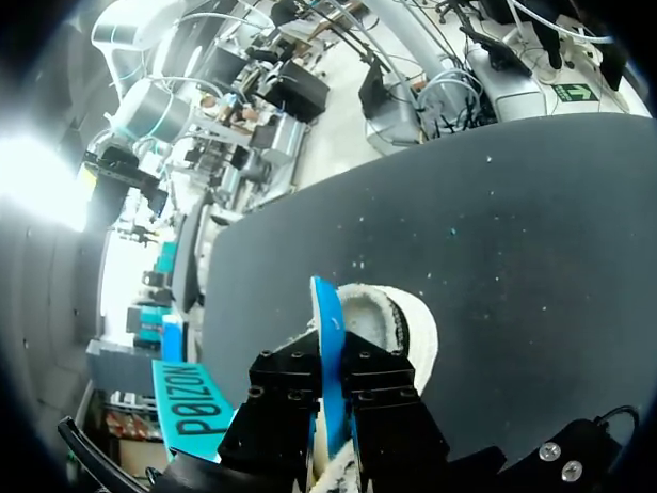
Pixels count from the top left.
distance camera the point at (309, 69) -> 91.9 in.
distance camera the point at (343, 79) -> 69.4 in.
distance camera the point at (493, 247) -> 4.7 in.
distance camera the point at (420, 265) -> 6.1 in.
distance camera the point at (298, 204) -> 11.9 in.
